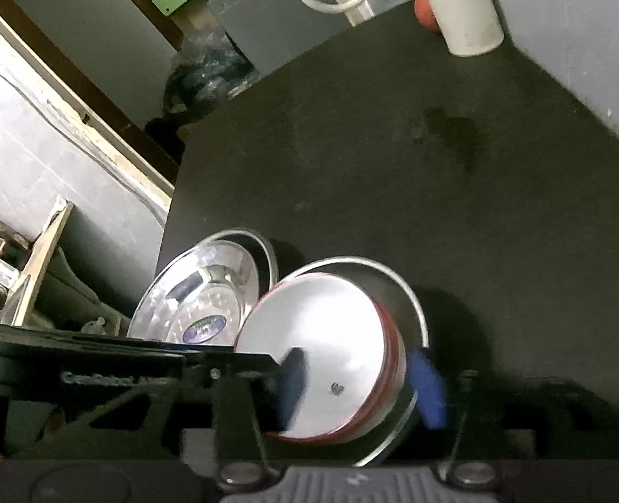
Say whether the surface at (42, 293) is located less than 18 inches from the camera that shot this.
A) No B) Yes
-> A
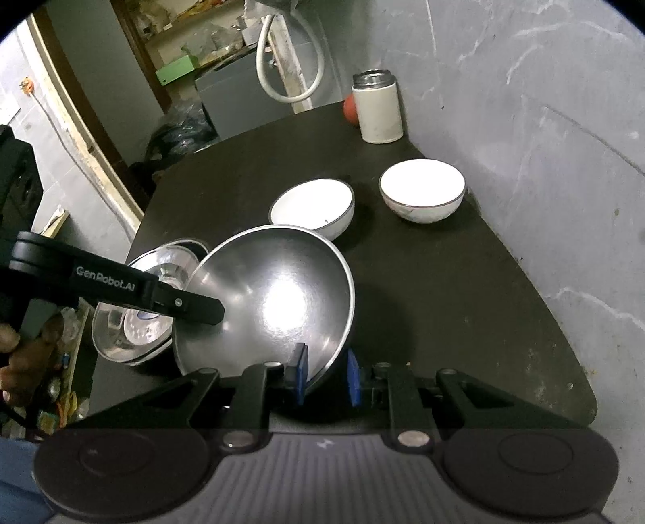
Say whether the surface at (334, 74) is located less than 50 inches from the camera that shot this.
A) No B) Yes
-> B
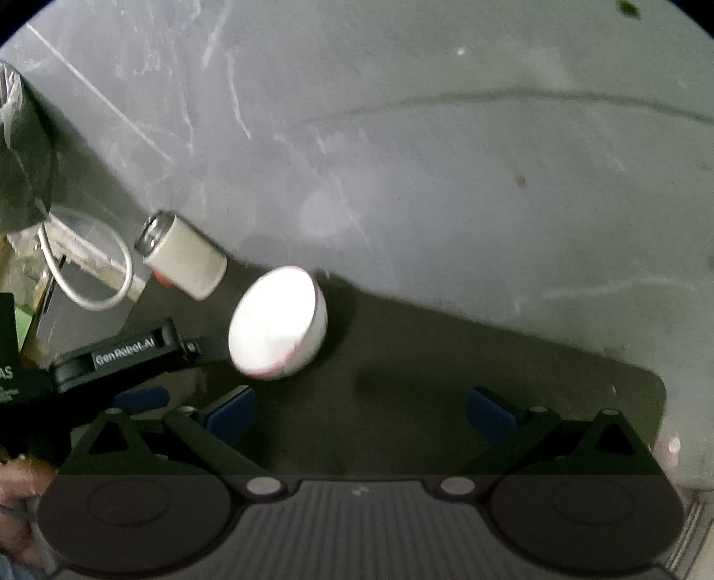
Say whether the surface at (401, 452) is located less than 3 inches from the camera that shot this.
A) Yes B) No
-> B
